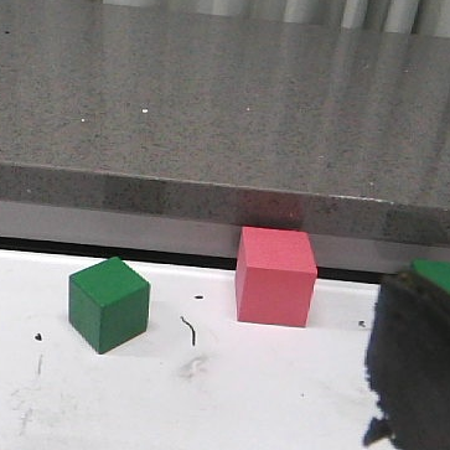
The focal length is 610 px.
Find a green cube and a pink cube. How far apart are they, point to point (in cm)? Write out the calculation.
Green cube: pixel (109, 294), depth ~ 47.3 cm
Pink cube: pixel (277, 269), depth ~ 50.2 cm
Gap across the image ~ 13.5 cm
Depth gap = 50.2 - 47.3 = 2.9 cm
Straight-line distance = sqrt(gap across the image**2 + depth gap**2) = sqrt(13.5**2 + 2.9**2) = 13.8 cm
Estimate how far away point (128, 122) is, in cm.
65.3
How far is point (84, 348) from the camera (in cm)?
48.7
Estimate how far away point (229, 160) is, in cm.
59.6
